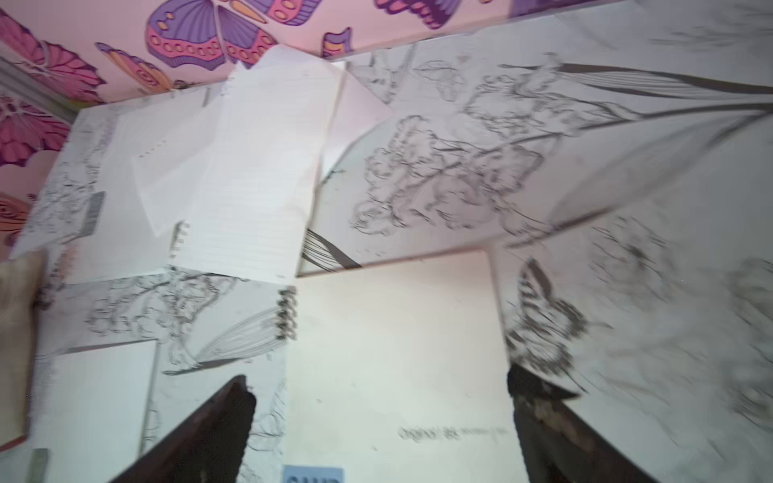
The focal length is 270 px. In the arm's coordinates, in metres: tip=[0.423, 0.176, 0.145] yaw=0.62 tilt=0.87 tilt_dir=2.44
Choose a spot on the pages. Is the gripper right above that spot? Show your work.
Pages: at (258, 168)
Going straight down, the gripper lands at: (429, 369)
Gap right in the image ≈ -0.195 m
Gap up in the image ≈ 0.208 m
Image right, in the arm's axes = (cos(yaw), sin(yaw)) = (cos(0.62), sin(0.62)) = (0.814, 0.581)
Image up, in the arm's axes = (-sin(yaw), cos(yaw)) = (-0.581, 0.814)
Move = gap right × image right + gap up × image up = -0.195 × (0.814, 0.581) + 0.208 × (-0.581, 0.814) = (-0.280, 0.056) m
New position = tip + move = (0.423, 0.176) + (-0.280, 0.056) = (0.143, 0.232) m
Distance to move = √((-0.280)² + 0.056²) = 0.286 m
Lined up (within 0.02 m)? 0.286 ≥ 0.02, so no
